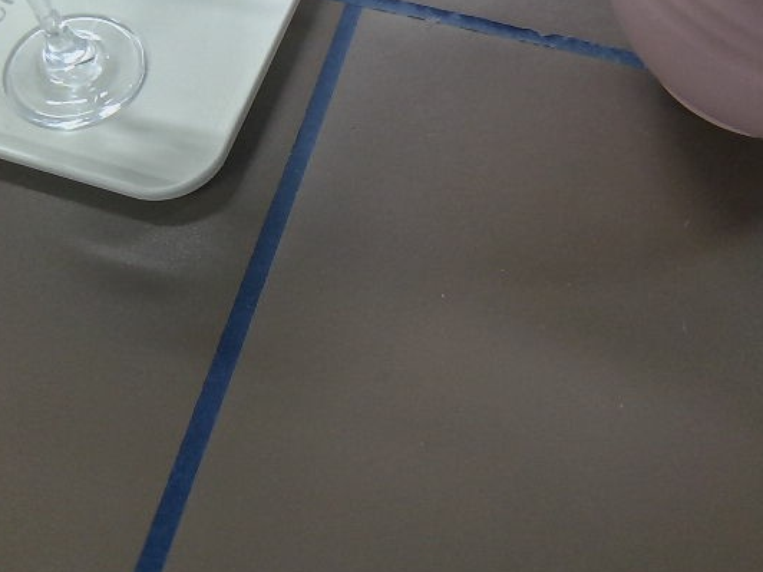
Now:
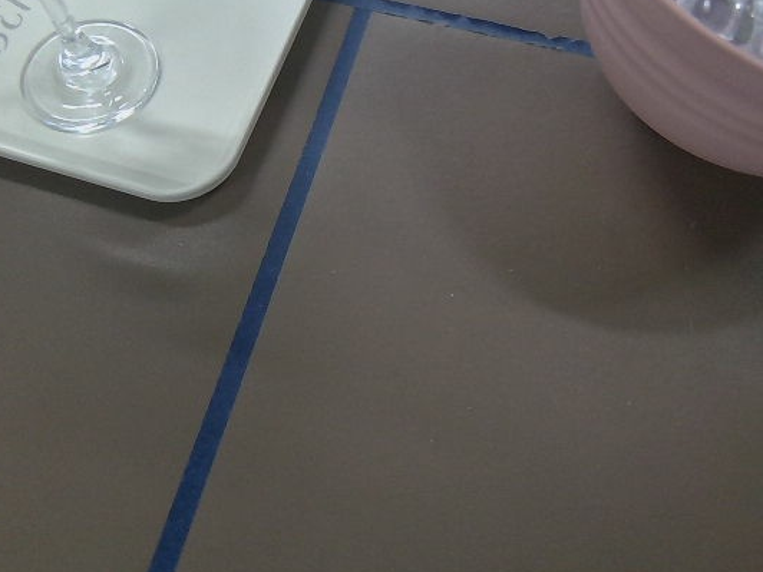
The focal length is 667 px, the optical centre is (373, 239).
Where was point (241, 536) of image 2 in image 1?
[228, 542]
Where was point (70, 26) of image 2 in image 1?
[55, 20]
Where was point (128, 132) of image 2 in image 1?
[113, 129]
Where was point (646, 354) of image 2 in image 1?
[638, 356]
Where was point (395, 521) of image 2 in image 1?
[384, 525]
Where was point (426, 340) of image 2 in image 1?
[417, 341]
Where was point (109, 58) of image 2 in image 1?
[94, 53]
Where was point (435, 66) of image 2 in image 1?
[426, 63]
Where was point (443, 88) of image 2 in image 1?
[435, 85]
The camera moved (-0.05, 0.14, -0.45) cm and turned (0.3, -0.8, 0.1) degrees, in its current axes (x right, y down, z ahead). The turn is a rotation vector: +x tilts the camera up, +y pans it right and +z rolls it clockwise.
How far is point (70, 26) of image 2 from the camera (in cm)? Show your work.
Match in image 1: (55, 20)
Lens distortion: small
Without the rotation = (55, 20) rotated by (-0.3, 0.8, -0.1) degrees = (67, 26)
Parallax in x = 67 − 70 = -3 px, too small to triangulate
Depth by eye ≈ 32.5 cm
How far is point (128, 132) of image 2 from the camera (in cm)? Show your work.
Match in image 1: (113, 129)
Lens distortion: small
Without the rotation = (113, 129) rotated by (-0.3, 0.8, -0.1) degrees = (124, 134)
Parallax in x = 124 − 128 = -4 px, too small to triangulate
Depth by eye ≈ 33.2 cm
